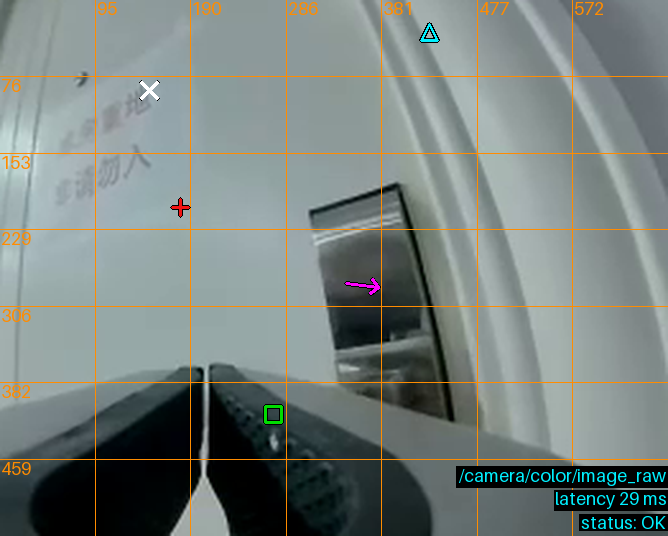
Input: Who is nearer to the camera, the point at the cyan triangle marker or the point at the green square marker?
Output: the point at the green square marker
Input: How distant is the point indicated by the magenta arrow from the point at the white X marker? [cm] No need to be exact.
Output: about 33 cm
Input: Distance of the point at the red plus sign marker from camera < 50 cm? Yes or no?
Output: yes
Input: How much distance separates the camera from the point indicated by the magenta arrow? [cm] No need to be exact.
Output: about 27 cm
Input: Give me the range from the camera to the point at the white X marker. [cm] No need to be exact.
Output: about 37 cm
